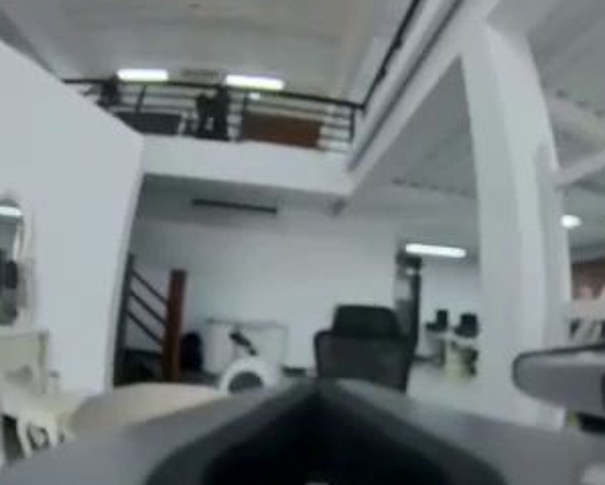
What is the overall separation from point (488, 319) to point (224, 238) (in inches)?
152.78

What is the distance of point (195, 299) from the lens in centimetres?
422.2

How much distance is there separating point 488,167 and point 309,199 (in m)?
3.031

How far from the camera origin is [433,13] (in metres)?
1.302

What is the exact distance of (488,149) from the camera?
1040 mm

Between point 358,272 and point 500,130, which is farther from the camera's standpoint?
point 358,272

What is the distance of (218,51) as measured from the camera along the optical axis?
590.0 centimetres

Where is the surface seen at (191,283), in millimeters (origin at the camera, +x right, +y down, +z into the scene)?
(-1591, 590, 4256)

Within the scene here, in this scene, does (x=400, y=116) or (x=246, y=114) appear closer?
(x=400, y=116)

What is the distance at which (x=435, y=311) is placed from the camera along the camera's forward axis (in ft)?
19.658

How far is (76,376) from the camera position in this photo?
1.523m

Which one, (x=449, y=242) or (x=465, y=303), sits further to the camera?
(x=465, y=303)

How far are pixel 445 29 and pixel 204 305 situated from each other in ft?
13.590

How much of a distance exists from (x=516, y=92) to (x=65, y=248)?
8.174 feet

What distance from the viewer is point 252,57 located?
19.837 feet

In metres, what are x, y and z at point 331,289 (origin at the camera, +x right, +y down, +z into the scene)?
(0.426, 0.681, 4.389)

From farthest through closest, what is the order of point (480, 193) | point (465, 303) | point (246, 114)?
point (465, 303)
point (246, 114)
point (480, 193)

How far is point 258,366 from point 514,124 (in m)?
1.445

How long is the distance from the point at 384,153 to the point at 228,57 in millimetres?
5542

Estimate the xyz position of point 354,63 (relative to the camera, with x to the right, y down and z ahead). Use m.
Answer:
(0.839, -2.934, 4.515)

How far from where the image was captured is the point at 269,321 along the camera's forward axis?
4.179 m

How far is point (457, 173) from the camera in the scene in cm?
299.6

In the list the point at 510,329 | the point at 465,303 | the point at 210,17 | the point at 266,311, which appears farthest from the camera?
the point at 465,303
